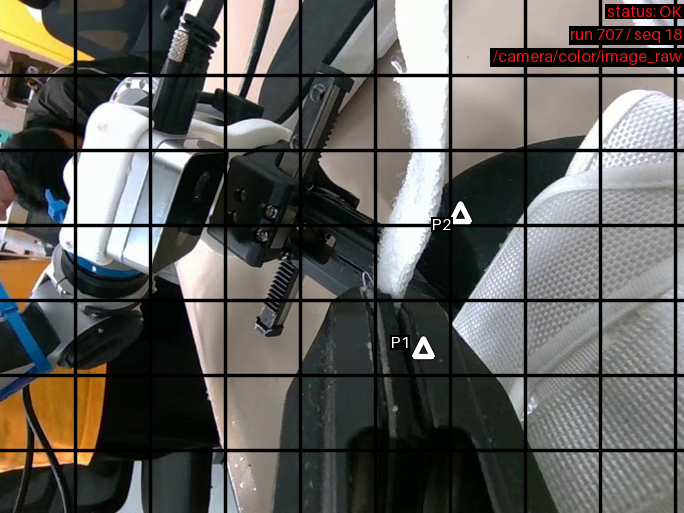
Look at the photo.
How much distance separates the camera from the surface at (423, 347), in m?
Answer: 0.066 meters.
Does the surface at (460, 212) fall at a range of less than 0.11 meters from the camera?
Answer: No.
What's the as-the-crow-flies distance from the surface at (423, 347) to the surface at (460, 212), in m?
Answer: 0.093 meters.
